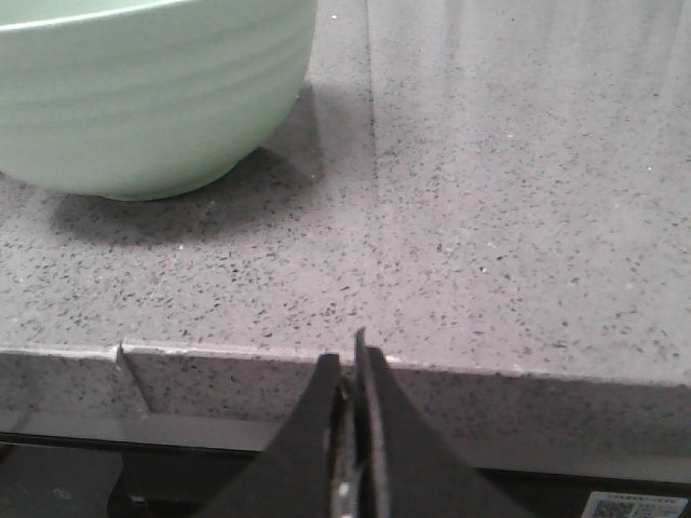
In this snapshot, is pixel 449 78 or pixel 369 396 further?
pixel 449 78

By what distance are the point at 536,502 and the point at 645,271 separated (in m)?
0.095

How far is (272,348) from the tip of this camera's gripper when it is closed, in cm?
7.3

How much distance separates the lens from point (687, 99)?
1.032 ft

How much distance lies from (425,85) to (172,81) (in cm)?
21.5

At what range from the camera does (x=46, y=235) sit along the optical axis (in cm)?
25.0

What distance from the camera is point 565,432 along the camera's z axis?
178mm

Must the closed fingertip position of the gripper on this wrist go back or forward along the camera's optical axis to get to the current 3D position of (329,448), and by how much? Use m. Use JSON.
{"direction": "back", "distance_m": 0.039}

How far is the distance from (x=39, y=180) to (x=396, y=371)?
16.9 cm

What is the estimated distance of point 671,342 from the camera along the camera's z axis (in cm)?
17.2

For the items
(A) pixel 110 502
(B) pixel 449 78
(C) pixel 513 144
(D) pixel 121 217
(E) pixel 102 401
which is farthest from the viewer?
(B) pixel 449 78

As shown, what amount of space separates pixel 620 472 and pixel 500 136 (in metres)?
0.178

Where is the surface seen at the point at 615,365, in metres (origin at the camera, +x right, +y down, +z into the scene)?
(0.085, 0.037, 0.167)

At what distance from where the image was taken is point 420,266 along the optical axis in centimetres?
21.3

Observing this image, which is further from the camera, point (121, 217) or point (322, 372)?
point (121, 217)

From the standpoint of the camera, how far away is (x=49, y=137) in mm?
198

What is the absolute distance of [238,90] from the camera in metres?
0.213

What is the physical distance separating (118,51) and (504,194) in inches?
6.72

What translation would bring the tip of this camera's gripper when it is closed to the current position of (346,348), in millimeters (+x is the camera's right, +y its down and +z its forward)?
(-2, 3, 65)

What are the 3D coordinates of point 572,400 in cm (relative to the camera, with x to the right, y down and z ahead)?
(7.3, 4.9, 17.0)

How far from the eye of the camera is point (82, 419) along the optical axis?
8.25 inches

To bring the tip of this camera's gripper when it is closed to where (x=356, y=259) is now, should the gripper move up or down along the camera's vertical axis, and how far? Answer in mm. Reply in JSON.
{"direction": "up", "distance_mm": 27}

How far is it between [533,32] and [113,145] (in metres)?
0.361

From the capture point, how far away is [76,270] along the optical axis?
0.745 ft

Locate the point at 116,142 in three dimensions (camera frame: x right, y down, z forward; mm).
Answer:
(-86, -40, 204)

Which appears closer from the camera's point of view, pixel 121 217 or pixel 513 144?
pixel 121 217

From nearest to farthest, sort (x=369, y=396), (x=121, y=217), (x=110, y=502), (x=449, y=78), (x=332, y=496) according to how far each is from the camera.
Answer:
(x=332, y=496) → (x=369, y=396) → (x=110, y=502) → (x=121, y=217) → (x=449, y=78)
